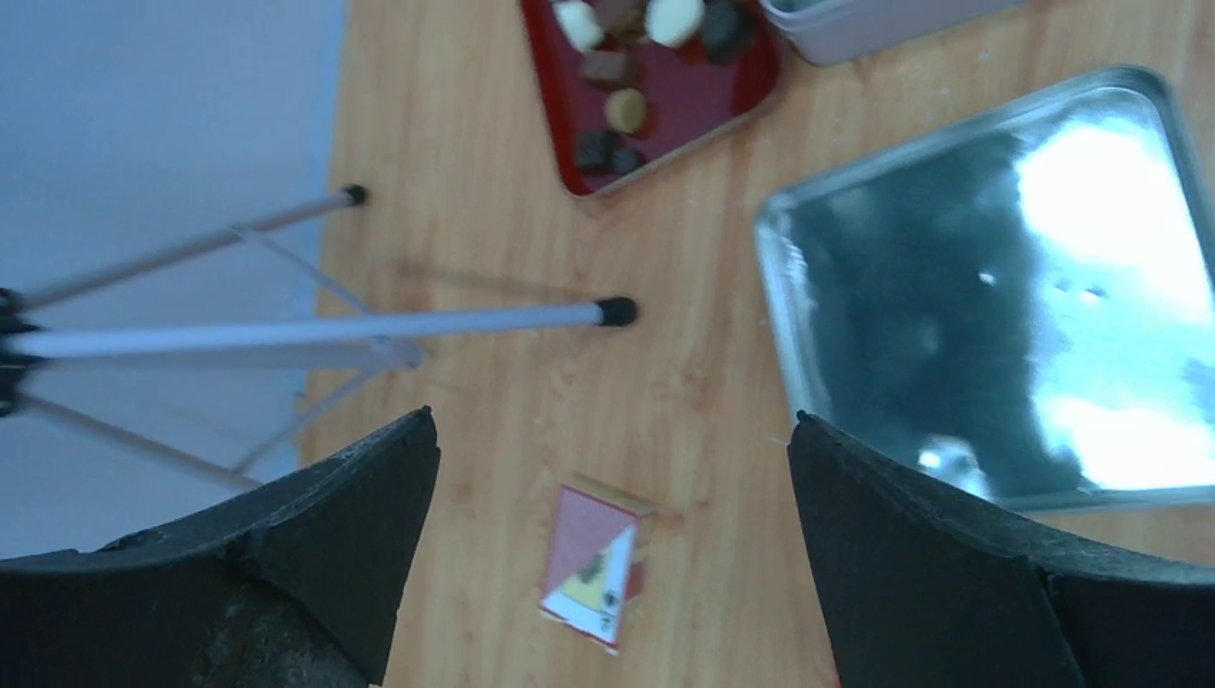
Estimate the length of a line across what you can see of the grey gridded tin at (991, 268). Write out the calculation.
True span ≈ 18.5 cm
Endpoints: (962, 124), (1040, 507)
Span in the image = √((1040 − 962)² + (507 − 124)²) = 391 px
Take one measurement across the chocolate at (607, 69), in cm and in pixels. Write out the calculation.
True span ≈ 3.8 cm
Endpoints: (582, 68), (639, 72)
Span in the image = √((639 − 582)² + (72 − 68)²) = 57 px
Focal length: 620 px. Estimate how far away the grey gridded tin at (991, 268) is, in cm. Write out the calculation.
Depth = focal length × true span / span in the image = 620 × 18.5 / 391 = 29.3 cm
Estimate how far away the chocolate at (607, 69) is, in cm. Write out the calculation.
Depth = focal length × true span / span in the image = 620 × 3.8 / 57 = 41.3 cm
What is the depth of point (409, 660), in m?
0.523
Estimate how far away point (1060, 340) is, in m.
0.280
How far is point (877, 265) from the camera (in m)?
0.323
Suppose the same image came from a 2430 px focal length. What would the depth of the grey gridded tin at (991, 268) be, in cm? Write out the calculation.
Depth = focal length × true span / span in the image = 2430 × 18.5 / 391 = 115.0 cm
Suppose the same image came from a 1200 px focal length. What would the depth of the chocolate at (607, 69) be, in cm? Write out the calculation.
Depth = focal length × true span / span in the image = 1200 × 3.8 / 57 = 80.0 cm
